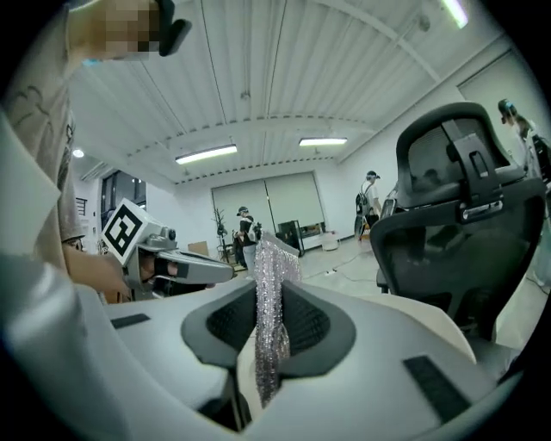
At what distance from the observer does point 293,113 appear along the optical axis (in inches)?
77.70

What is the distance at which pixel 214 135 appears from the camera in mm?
1949

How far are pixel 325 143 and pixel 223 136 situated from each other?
2.110 metres

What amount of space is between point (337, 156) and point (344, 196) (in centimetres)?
144.8

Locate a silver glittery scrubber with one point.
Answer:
(271, 296)

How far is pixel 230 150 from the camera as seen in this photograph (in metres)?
2.217

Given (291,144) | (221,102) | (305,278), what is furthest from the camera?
(291,144)

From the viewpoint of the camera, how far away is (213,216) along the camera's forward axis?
3.747 meters

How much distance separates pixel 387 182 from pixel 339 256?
2253 millimetres

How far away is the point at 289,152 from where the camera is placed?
11.245 feet

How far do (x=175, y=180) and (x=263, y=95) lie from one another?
11.402 feet

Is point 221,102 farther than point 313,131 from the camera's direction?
No

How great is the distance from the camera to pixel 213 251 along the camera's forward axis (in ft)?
11.839

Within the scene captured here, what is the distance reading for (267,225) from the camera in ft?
13.483

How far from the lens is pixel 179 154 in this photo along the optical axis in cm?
226.1

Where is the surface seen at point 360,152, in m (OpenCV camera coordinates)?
(2.588, -1.907, 3.195)

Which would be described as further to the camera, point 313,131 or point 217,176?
point 217,176

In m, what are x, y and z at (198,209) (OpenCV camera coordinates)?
(-2.277, -0.208, 3.682)
